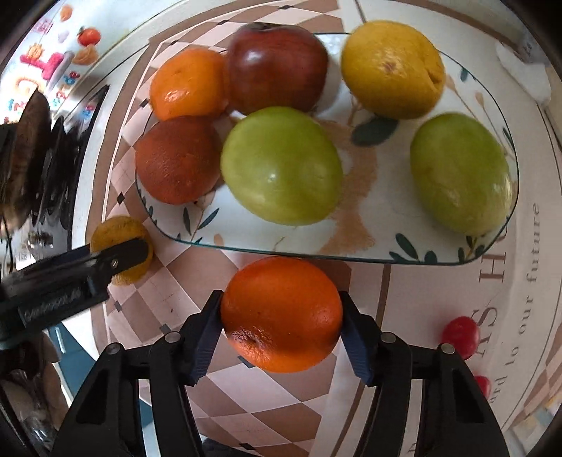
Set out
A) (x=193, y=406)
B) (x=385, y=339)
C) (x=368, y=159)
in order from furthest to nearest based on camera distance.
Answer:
(x=193, y=406) → (x=368, y=159) → (x=385, y=339)

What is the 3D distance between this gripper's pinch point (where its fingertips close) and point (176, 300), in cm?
9.2

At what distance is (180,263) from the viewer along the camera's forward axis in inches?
6.23

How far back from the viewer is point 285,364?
0.09 m

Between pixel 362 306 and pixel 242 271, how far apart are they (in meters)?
0.08

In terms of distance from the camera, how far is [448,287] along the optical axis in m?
0.10

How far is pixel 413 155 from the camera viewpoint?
0.08 m

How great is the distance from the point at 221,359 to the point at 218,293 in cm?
7.8

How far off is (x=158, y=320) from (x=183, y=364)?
0.433ft

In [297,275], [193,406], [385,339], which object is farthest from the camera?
[193,406]

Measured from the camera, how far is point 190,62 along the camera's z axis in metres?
0.09

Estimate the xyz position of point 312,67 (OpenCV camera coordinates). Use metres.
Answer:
(0.016, -0.084, 0.081)

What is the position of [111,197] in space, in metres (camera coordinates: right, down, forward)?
(-0.194, -0.048, 0.192)

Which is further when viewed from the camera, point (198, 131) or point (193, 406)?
point (193, 406)

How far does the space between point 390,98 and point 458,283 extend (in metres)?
0.12

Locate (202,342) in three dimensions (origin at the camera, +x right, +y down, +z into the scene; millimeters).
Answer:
(-31, 41, 76)

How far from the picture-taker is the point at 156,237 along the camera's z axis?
0.547 ft

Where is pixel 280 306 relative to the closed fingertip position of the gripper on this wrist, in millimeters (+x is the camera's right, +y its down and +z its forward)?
(0, -9, -44)

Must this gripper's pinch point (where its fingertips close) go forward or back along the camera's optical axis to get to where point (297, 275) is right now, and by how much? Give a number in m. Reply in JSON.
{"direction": "back", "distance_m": 0.037}

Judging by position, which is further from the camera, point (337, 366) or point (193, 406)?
point (193, 406)

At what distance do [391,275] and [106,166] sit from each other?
320 millimetres

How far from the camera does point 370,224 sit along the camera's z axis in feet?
0.36

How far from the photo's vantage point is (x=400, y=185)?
109 millimetres

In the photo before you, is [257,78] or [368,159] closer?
[257,78]

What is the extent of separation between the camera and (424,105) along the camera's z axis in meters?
0.07

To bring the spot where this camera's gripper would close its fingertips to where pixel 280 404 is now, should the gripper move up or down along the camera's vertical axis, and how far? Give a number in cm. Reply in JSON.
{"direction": "down", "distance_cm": 9.3}

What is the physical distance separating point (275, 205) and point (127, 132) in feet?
0.79
